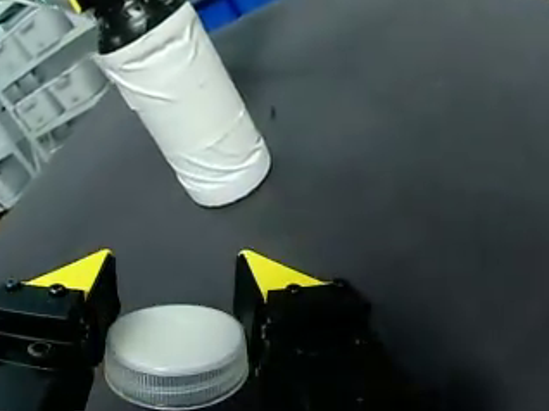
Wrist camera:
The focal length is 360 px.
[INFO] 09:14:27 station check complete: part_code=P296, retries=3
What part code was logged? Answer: The logged part code was P296.
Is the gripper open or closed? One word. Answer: Open
is the spot at pixel (408,228) behind the white-labelled bottle @ (189,111) depth-wise Answer: no
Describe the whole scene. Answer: A dark grey surface fills most of the view, with a white-wrapped cylinder with a black top lying towards the upper left. At the bottom, a round white lid with a ridged edge sits between two black jaws with yellow tips. Shelves holding pale bins are visible in the top left corner.
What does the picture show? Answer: A black gripper with yellow tips has a round white lid between its jaws, above a dark surface with a white-wrapped cylinder on it.
